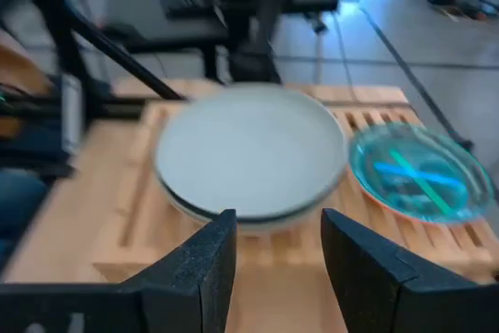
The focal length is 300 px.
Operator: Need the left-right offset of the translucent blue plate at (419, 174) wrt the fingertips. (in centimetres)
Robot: right by 18.6 cm
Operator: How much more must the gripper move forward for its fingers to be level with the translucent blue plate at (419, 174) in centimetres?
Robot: 23.3 cm
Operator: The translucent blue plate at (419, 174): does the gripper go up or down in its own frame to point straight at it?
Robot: down
